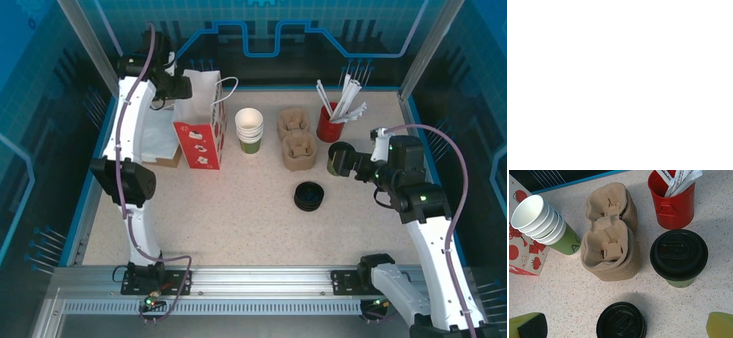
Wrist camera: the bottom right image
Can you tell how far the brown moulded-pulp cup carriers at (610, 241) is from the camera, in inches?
In camera coordinates, the brown moulded-pulp cup carriers at (610, 241) has a depth of 14.3 inches.
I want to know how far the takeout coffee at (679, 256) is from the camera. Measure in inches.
The takeout coffee at (679, 256) appears at a camera distance of 9.7 inches.
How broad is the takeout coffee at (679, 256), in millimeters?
The real width of the takeout coffee at (679, 256) is roughly 84 millimeters.
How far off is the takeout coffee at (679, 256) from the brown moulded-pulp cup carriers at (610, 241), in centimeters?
distance from the brown moulded-pulp cup carriers at (610, 241) to the takeout coffee at (679, 256) is roughly 16.5 centimeters
